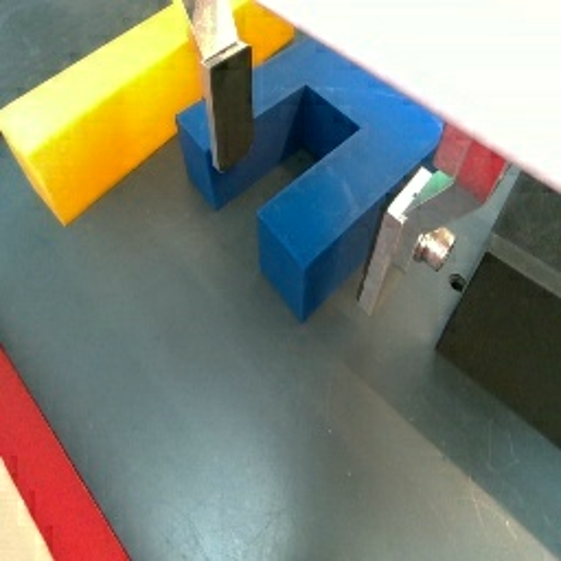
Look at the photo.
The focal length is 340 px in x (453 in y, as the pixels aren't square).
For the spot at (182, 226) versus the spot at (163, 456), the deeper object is the spot at (182, 226).
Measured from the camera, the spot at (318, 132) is 7.6 inches away.
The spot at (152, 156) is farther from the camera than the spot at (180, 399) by 2.8 inches.
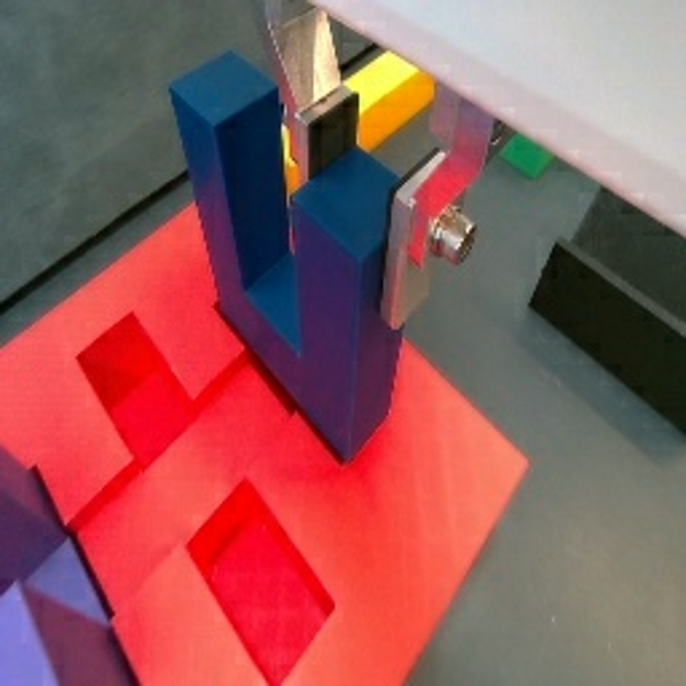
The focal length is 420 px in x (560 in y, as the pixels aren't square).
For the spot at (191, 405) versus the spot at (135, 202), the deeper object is the spot at (135, 202).
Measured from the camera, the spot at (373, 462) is 7.8 inches away.
